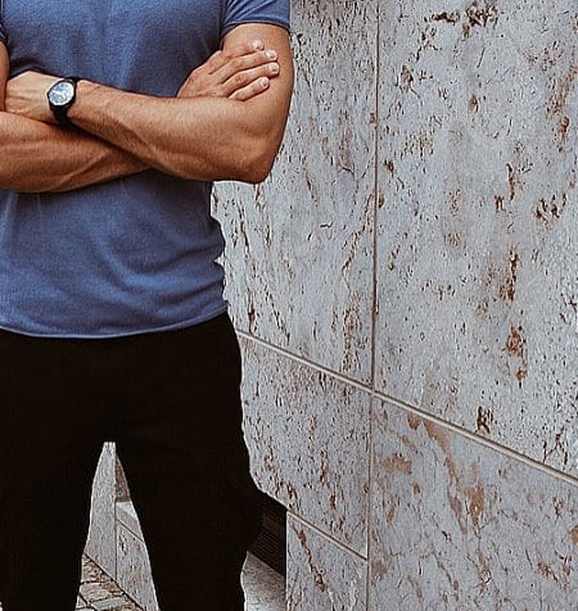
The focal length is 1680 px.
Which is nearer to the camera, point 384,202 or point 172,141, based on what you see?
point 172,141

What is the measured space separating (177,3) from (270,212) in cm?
110

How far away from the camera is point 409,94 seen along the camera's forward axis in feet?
11.5

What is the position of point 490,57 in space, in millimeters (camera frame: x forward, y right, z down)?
(3213, 381, -472)

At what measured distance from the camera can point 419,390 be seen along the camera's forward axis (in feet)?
11.5

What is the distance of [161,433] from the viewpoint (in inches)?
128

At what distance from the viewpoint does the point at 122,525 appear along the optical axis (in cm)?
530

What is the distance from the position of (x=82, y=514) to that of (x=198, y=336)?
1.48ft

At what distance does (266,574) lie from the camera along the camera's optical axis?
4695 millimetres

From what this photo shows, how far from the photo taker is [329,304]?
3.88 metres

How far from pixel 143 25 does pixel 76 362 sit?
65cm

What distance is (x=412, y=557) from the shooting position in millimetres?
3588

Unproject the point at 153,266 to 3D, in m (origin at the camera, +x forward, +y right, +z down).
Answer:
(3.18, -0.26, -0.07)

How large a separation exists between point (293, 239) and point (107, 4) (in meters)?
1.09

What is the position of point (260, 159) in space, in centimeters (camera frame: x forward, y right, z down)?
(311, -5, -27)

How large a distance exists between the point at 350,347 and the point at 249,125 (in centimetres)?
87

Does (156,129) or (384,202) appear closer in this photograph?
(156,129)

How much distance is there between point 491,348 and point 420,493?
0.43m

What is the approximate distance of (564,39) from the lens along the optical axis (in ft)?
9.81

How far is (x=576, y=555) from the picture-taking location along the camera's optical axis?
3.04 m
